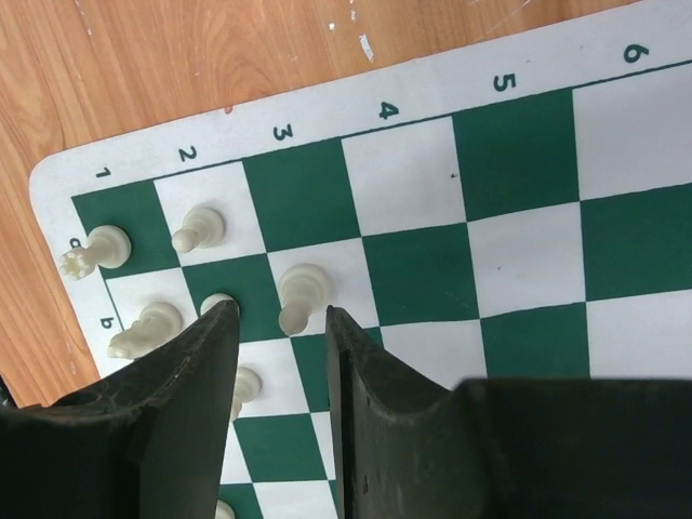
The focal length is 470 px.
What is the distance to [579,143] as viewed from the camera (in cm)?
15.6

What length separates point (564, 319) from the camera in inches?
6.94

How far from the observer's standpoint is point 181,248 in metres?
0.170

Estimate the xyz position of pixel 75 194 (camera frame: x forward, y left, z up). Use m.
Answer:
(0.177, 0.110, 0.027)

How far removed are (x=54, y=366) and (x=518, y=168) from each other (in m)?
0.218

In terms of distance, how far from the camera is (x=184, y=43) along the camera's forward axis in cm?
15.6

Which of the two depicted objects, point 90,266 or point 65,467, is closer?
point 65,467

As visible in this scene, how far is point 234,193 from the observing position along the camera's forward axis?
171 millimetres

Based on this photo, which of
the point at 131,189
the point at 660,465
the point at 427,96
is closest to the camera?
the point at 660,465

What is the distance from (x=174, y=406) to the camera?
0.074 meters

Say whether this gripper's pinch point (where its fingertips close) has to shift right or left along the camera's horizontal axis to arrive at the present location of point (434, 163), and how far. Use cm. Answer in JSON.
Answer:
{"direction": "right", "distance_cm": 5.1}

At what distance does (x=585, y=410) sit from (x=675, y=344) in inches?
6.83

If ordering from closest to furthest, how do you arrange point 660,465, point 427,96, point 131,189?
point 660,465
point 427,96
point 131,189

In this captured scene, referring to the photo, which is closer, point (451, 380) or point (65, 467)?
point (65, 467)

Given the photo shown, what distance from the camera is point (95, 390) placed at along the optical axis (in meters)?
0.074

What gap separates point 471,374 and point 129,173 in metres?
0.155

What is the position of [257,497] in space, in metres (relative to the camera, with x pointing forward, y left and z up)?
(0.220, 0.043, -0.115)

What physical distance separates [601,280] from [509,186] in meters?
0.047

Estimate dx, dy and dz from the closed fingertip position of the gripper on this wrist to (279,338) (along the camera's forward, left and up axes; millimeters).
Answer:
(42, 6, -16)

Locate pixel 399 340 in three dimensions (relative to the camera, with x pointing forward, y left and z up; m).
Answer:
(0.185, -0.020, -0.031)

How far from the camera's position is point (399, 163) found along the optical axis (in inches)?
6.39

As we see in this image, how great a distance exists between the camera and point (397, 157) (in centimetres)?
16.2

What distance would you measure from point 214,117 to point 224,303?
6.9cm

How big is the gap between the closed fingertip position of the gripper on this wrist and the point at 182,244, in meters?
0.051

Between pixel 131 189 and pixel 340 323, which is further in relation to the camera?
pixel 131 189

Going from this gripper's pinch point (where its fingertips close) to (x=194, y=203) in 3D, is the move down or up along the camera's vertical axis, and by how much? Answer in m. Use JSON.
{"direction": "up", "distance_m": 0.039}

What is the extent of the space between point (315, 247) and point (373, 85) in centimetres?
6.0
